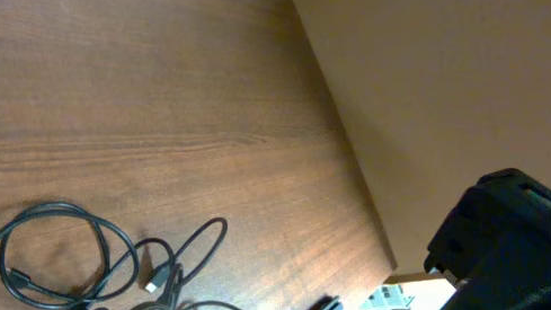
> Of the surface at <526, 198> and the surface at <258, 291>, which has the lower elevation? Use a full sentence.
Of the surface at <526, 198> and the surface at <258, 291>, the surface at <258, 291> is lower.
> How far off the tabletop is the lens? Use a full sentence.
The lens's height over the tabletop is 0.400 meters.
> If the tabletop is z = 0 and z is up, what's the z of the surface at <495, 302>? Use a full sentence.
Relative to the tabletop, the height of the surface at <495, 302> is 0.371 meters.
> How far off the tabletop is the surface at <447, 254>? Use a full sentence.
Relative to the tabletop, the height of the surface at <447, 254> is 0.346 meters.
